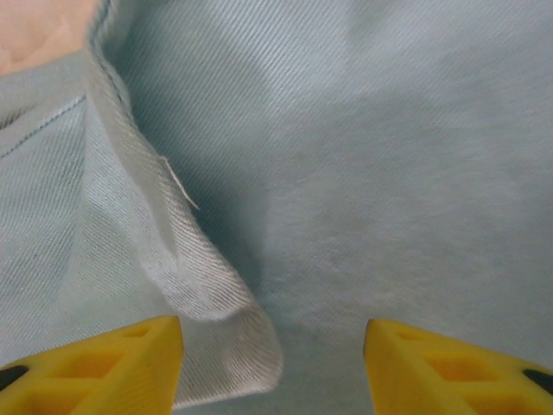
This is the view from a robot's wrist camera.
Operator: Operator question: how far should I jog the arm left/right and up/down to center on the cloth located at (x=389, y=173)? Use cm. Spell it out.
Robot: Four centimetres to the right, three centimetres up.
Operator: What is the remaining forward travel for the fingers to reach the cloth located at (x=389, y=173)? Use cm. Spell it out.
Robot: Four centimetres.
